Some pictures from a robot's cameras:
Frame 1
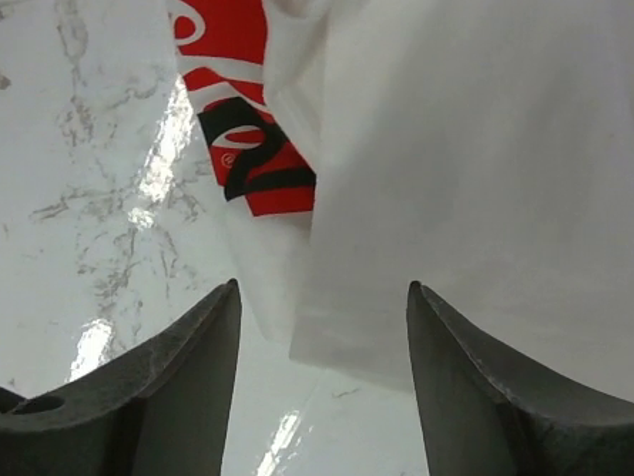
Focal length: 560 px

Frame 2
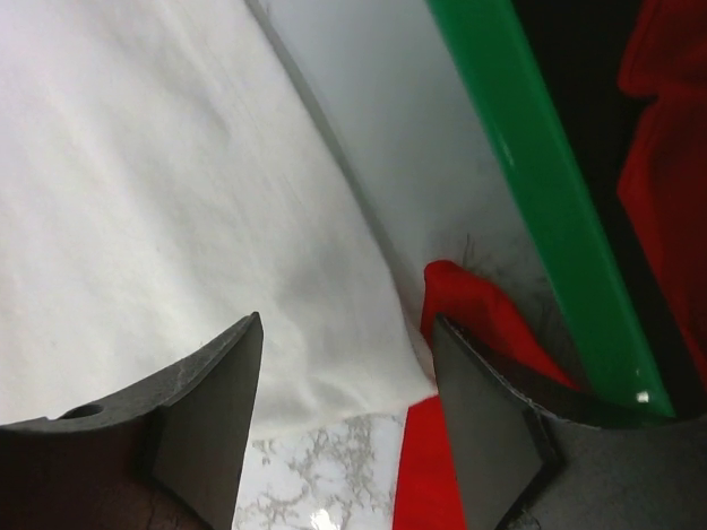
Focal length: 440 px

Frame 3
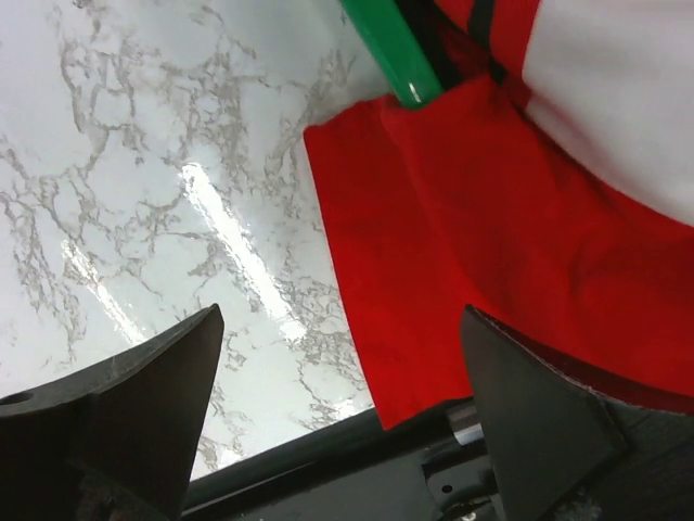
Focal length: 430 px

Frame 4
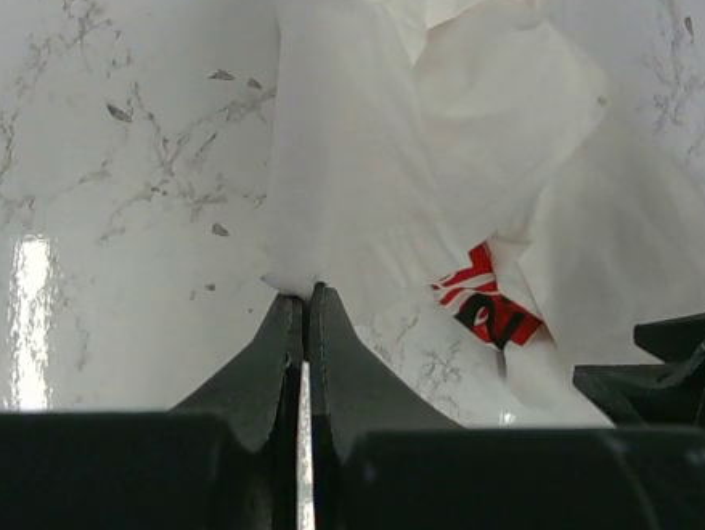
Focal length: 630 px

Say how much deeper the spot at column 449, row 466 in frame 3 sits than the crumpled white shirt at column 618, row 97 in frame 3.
about 13.6 centimeters
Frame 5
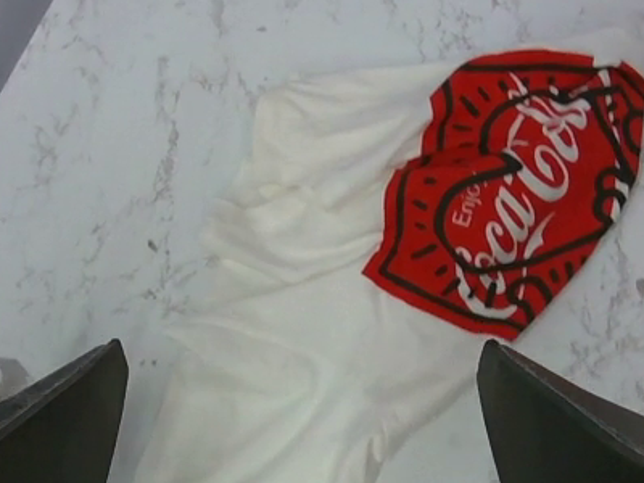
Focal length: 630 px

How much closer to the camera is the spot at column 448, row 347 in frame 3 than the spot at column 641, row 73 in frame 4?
25.4 centimeters
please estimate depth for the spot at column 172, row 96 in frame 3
about 17.3 centimeters
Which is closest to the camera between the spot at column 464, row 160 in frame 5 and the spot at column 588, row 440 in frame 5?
the spot at column 588, row 440 in frame 5
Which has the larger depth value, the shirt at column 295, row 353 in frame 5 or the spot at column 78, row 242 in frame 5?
the spot at column 78, row 242 in frame 5
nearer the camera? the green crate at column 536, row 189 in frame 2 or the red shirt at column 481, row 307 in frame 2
the green crate
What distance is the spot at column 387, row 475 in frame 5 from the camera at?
about 47.1 centimeters
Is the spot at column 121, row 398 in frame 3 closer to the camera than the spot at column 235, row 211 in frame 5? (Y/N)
Y
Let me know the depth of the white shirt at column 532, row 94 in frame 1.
about 18.0 centimeters
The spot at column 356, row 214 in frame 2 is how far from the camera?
about 15.0 centimeters
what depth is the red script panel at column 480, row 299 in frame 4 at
about 40.4 centimeters
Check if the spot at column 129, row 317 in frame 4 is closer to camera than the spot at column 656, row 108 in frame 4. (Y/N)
Y
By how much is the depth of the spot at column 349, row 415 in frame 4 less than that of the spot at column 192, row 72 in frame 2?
7.3 centimeters
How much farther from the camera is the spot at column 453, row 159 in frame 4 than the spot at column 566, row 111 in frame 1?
17.2 centimeters
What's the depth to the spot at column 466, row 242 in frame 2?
about 14.4 centimeters
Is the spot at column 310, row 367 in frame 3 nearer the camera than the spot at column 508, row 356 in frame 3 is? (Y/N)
N
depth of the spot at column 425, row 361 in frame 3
about 21.5 centimeters
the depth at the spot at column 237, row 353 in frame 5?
about 53.8 centimeters
